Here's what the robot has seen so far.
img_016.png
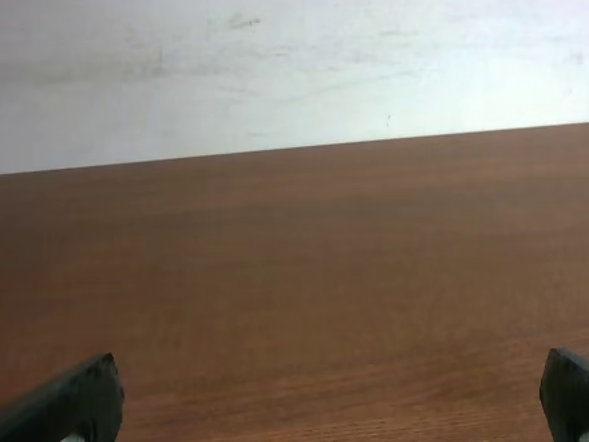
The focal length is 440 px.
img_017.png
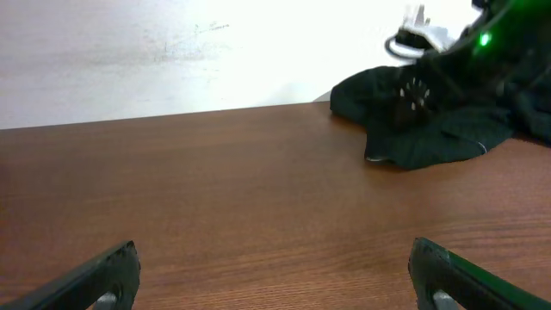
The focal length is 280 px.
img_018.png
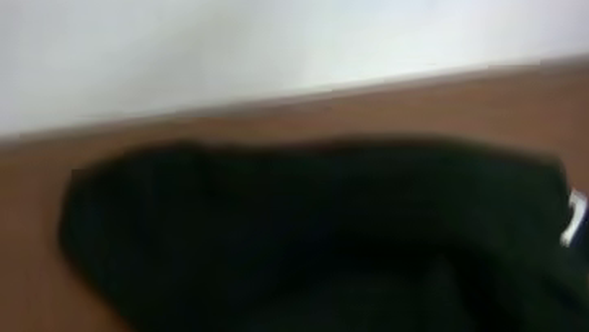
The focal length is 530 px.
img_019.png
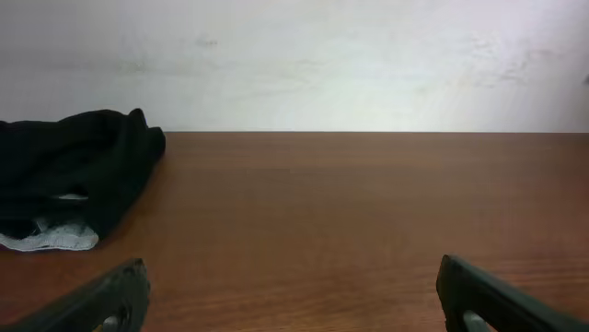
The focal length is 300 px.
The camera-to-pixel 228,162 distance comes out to 50.4 cm.
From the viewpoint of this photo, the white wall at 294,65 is 57.4 cm away.
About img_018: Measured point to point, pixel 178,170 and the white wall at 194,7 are 17.8 cm apart.
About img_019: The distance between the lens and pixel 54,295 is 27.0 cm.
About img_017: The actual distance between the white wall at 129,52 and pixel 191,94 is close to 13.8 cm.
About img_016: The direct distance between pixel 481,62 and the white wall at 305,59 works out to 23.8 cm.
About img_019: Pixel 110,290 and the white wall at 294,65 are 54.9 cm apart.
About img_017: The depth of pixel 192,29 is 52.9 cm.
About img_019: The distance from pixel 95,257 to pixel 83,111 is 36.2 cm.
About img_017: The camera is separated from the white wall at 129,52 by 53.8 cm.
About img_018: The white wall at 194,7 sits 52.6 cm from the camera.
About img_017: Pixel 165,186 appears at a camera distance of 40.4 cm.
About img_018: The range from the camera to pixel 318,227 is 43.7 cm.
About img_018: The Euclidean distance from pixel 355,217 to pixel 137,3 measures 28.8 cm.
